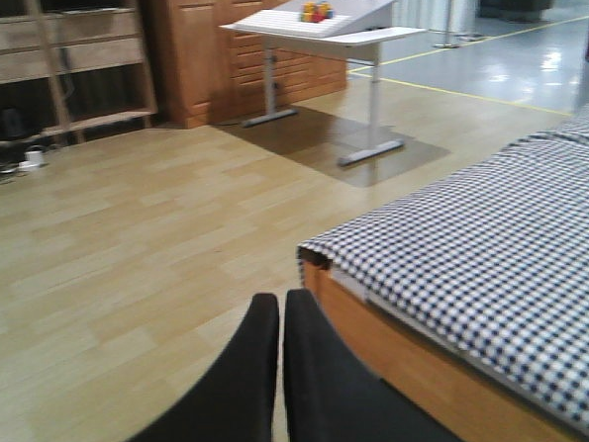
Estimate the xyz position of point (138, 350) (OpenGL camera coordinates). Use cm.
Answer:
(-46.5, -38.5, -147.2)

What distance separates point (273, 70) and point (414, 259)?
3.015 metres

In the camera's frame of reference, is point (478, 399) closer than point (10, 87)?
Yes

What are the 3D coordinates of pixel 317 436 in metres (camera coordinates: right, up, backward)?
(0.003, -0.027, -0.064)

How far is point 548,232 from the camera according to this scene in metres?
1.026

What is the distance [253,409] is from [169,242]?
201.9cm

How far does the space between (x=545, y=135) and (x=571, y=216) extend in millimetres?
537

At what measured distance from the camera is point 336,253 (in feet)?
3.322

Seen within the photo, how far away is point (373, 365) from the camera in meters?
1.063

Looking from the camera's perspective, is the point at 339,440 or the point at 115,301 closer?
the point at 339,440

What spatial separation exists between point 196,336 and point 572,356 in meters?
1.070

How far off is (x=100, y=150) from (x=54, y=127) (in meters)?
0.349

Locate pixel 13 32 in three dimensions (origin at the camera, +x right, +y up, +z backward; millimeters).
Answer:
(-1558, 1049, -2670)

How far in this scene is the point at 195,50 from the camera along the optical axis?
3.212 m

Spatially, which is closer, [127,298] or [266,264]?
[127,298]

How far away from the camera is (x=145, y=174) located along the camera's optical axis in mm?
2675

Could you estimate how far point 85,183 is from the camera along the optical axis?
2.599 m

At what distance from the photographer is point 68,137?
315.1 cm

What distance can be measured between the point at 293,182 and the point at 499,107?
1.873 m

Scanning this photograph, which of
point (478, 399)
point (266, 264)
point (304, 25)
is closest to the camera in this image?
point (478, 399)

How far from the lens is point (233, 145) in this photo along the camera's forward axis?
10.010 ft

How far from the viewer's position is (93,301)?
1.689 meters

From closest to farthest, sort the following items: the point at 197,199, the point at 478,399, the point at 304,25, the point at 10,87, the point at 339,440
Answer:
the point at 339,440
the point at 478,399
the point at 197,199
the point at 304,25
the point at 10,87
